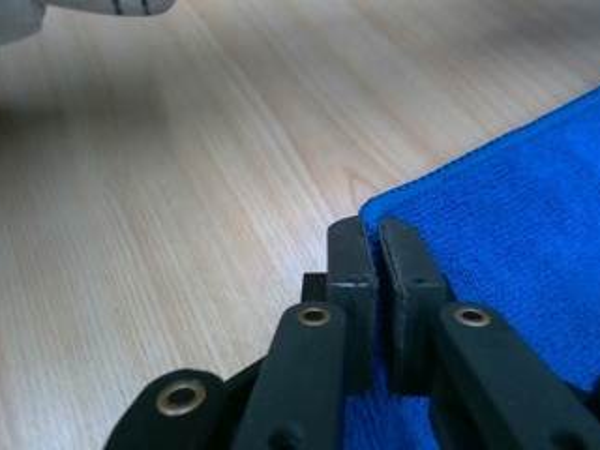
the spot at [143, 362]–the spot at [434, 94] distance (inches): 5.7
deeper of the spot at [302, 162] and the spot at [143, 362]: spot at [302, 162]
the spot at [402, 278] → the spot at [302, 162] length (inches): 3.3
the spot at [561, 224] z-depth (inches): 5.1
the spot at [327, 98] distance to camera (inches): 6.6
